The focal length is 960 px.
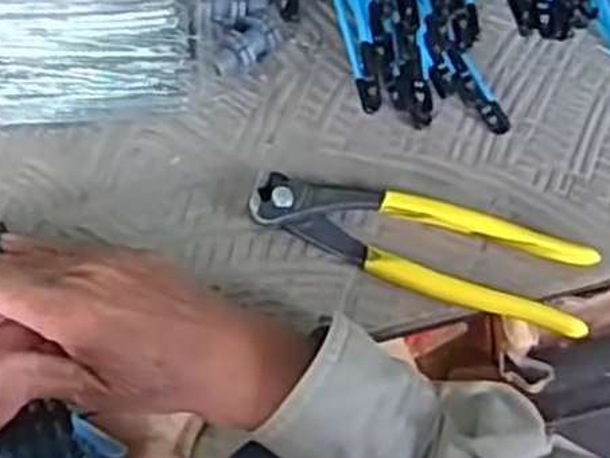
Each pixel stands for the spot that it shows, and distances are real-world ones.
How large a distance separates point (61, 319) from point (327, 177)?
165 millimetres

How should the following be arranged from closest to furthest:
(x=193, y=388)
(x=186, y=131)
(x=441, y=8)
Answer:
(x=193, y=388) → (x=441, y=8) → (x=186, y=131)

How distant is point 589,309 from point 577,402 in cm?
10.4

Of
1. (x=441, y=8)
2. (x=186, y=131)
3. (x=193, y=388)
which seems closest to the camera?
(x=193, y=388)

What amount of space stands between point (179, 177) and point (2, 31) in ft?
0.419

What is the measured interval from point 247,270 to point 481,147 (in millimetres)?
141

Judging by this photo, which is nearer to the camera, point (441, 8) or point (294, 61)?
point (441, 8)

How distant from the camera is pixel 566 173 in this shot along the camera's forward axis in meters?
0.507

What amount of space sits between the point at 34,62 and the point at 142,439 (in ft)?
1.827

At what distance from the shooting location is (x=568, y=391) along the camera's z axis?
1.107 meters

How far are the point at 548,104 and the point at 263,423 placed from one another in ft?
0.791

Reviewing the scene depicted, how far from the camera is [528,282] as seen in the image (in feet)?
1.594

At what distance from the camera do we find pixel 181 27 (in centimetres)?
51.4

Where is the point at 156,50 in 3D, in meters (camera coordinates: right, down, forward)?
(-0.079, -0.095, 0.510)

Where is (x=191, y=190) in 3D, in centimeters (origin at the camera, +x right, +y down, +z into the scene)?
(-5.7, -1.9, 48.0)

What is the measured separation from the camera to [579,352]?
1.226m

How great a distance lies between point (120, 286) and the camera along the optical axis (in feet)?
1.312

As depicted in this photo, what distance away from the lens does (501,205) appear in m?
0.496

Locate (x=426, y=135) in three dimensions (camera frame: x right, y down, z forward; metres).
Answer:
(0.063, -0.049, 0.509)

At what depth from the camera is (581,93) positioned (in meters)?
0.530

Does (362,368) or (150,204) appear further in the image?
(150,204)

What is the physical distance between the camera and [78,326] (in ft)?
1.271

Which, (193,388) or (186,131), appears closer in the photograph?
(193,388)
